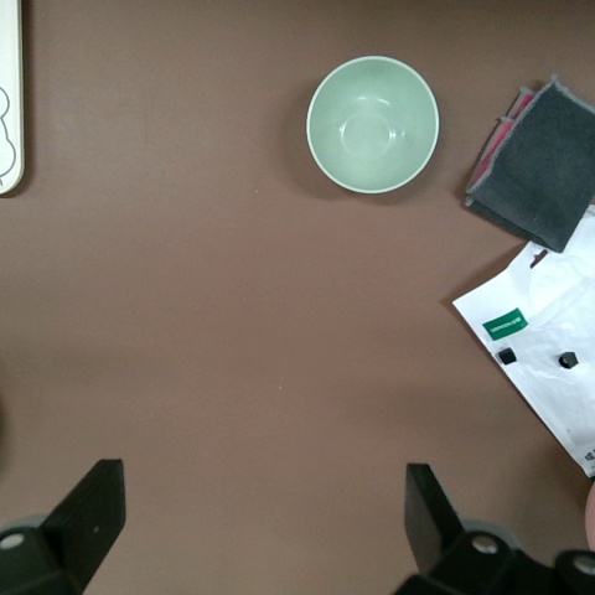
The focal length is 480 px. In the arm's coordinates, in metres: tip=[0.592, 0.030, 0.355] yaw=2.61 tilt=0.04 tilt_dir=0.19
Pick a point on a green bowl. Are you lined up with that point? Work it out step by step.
Green bowl: at (373, 110)
Going straight down, the gripper lands at: (296, 308)
Gap right in the image ~ 0.080 m
Gap up in the image ~ 0.200 m
Image right, in the arm's axes = (cos(yaw), sin(yaw)) = (cos(2.61), sin(2.61)) = (-0.862, 0.507)
Image up, in the arm's axes = (-sin(yaw), cos(yaw)) = (-0.507, -0.862)
Move = gap right * image right + gap up * image up = 0.080 * (-0.862, 0.507) + 0.200 * (-0.507, -0.862) = (-0.170, -0.132) m
New position = tip + move = (0.592, 0.030) + (-0.170, -0.132) = (0.422, -0.102) m
Distance to move = sqrt((-0.170)**2 + (-0.132)**2) = 0.215 m
Lined up (within 0.02 m)? 0.215 >= 0.02, so no
